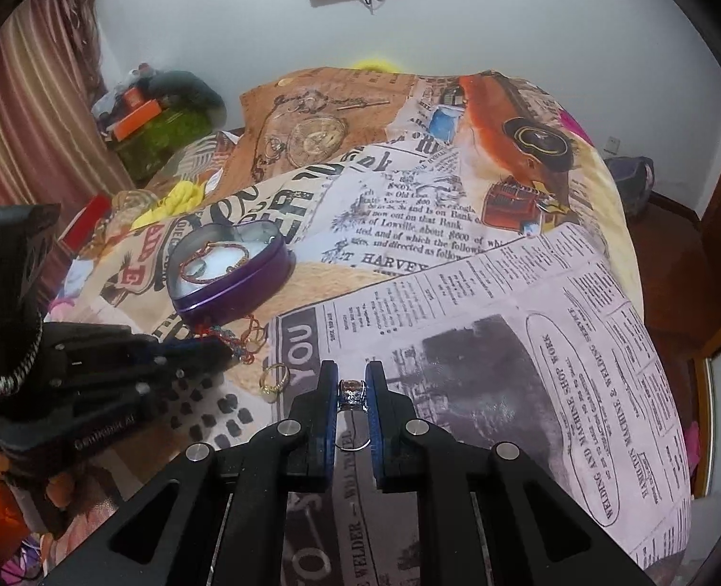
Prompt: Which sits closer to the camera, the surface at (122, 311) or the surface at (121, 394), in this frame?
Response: surface at (121, 394)

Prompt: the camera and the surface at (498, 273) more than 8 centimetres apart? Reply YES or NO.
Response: YES

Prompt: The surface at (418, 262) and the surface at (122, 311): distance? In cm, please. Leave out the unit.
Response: 28.6

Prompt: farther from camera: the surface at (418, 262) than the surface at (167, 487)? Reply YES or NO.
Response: YES

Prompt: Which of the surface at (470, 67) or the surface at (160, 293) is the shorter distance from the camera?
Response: surface at (160, 293)

